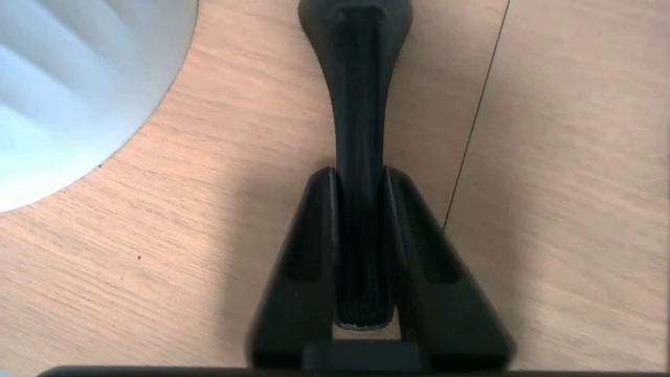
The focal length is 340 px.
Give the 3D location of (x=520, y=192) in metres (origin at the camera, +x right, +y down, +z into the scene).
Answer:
(0.078, 0.002, 0.141)

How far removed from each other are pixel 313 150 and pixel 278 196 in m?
0.024

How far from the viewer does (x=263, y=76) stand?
0.149m

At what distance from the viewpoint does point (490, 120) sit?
15.0 cm

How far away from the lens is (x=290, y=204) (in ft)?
0.457

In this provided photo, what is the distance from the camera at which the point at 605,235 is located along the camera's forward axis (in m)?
0.135

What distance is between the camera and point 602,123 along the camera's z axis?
150mm

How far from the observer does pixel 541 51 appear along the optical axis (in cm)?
16.1

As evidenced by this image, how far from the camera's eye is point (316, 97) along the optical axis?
14.6 cm

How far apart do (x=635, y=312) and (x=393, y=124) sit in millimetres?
116

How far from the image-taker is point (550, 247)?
134 mm

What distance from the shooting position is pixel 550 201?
0.140 metres

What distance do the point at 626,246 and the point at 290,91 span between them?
0.149m

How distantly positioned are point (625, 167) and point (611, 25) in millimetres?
73

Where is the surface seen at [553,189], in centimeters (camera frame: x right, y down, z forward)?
(9.1, 0.0, 14.2)

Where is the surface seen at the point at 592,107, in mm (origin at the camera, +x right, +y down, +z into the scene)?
(116, -37, 153)

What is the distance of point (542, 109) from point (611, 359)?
0.334 feet
